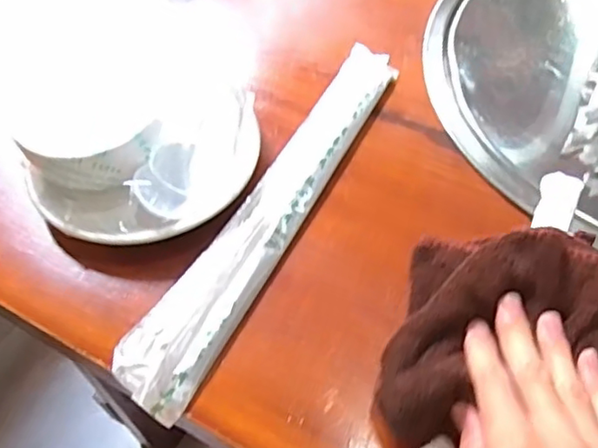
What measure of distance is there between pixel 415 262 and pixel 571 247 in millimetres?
87

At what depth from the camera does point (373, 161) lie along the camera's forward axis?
41.9 centimetres

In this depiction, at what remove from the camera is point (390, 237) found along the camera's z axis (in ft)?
1.268

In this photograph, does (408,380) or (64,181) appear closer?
(408,380)

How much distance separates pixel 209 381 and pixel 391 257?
0.130m

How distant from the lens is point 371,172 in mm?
414

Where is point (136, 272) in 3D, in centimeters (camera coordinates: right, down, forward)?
(-10.1, 3.0, 38.6)

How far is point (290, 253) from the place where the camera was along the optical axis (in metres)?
0.382

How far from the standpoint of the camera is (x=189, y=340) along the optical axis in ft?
1.124

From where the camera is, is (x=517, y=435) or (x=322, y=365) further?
(x=322, y=365)

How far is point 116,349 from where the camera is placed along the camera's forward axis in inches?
13.30

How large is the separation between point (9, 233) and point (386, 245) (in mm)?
241

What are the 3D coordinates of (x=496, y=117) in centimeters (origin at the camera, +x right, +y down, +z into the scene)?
(14.1, -7.6, 44.3)

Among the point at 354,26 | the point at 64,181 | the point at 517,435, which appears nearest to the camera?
the point at 517,435

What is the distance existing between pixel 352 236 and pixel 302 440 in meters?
0.128

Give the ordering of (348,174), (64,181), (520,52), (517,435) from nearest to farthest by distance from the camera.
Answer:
1. (517,435)
2. (64,181)
3. (348,174)
4. (520,52)

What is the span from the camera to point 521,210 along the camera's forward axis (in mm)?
393

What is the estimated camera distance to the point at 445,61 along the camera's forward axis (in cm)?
47.6

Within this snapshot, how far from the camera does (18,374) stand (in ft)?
3.707

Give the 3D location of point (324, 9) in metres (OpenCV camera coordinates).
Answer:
(0.025, -0.207, 0.600)

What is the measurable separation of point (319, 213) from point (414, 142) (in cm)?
8.7

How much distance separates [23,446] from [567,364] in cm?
101.0

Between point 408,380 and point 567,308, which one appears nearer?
point 408,380
